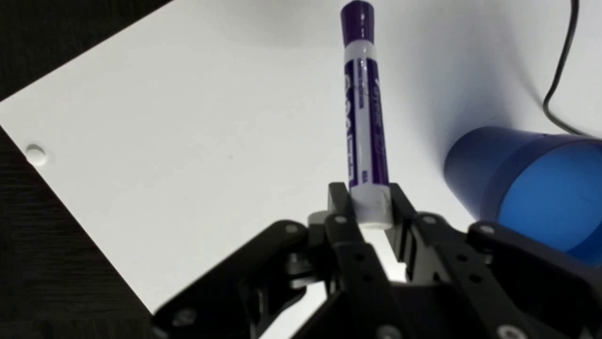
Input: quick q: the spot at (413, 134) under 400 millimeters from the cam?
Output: Yes.
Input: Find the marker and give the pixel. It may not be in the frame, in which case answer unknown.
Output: (365, 118)
